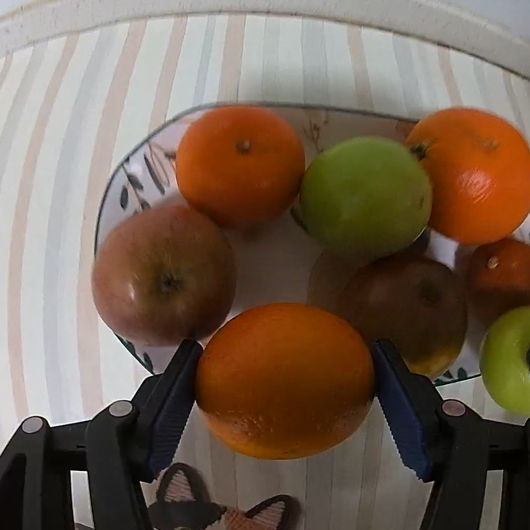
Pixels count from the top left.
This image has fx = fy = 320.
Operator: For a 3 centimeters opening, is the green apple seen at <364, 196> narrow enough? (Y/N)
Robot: N
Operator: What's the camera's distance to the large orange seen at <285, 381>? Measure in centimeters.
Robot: 7.9
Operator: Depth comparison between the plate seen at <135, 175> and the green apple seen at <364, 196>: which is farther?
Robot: plate
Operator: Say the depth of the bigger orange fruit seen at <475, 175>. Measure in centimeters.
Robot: 12.6
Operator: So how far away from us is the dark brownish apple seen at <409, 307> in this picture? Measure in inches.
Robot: 5.0
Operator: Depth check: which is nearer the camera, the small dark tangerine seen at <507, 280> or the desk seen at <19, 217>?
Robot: small dark tangerine
